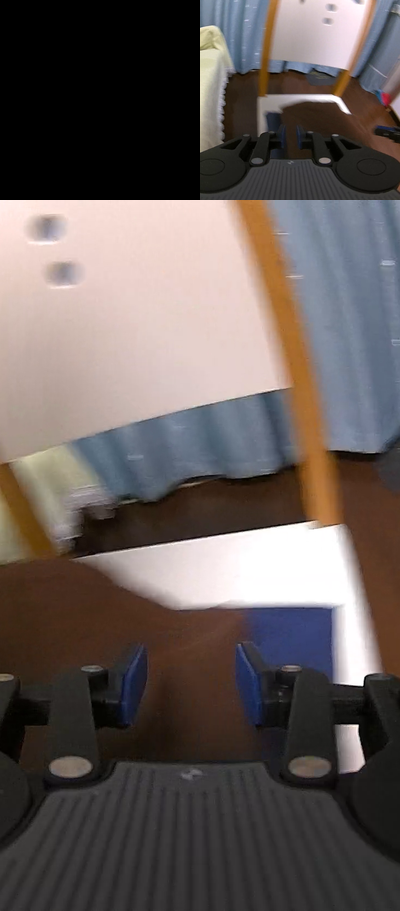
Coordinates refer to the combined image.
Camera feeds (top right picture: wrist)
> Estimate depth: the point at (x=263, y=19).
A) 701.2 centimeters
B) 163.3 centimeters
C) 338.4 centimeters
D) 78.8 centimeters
D
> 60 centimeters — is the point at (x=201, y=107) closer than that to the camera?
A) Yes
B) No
A
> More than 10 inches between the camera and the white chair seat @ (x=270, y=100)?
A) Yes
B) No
A
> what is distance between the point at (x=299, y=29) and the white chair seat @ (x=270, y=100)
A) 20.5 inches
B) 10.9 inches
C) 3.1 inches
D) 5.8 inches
B
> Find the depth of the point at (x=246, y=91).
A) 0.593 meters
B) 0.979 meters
B
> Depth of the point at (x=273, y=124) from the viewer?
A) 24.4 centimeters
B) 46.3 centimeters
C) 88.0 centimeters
A
